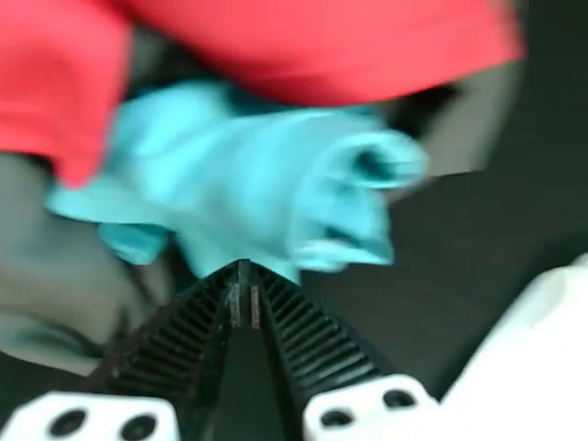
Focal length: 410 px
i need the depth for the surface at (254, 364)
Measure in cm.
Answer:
20.5 cm
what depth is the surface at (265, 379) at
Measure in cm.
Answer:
20.4 cm
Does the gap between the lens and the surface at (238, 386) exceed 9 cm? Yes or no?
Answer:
yes
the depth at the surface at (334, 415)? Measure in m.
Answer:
0.074 m
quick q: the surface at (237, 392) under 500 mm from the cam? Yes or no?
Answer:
yes
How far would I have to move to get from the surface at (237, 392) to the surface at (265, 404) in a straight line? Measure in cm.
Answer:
1.6 cm
